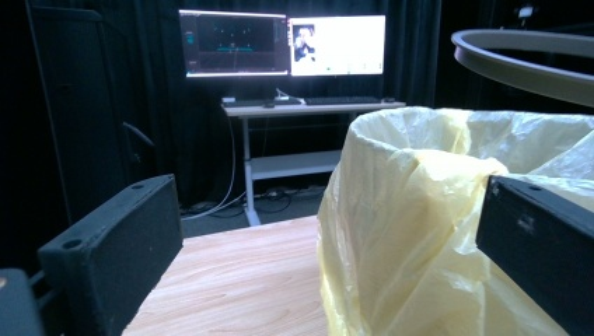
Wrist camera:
The bag near <420, 231> is at a depth of 5.4 inches.
Of the spot at pixel <125, 282> and the spot at pixel <208, 185>, the camera is farther from the spot at pixel <208, 185>.
Seen from the camera, of the spot at pixel <203, 280> and the spot at pixel <300, 137> the further one is the spot at pixel <300, 137>.
In this photo, of the spot at pixel <114, 263> and the spot at pixel <248, 108>, the more distant one is the spot at pixel <248, 108>.
The z-distance from the camera to the spot at pixel <280, 304> is 15.8 inches.
Between the bag near <420, 231> and the spot at pixel <203, 280>, the distance is 15.4 inches.
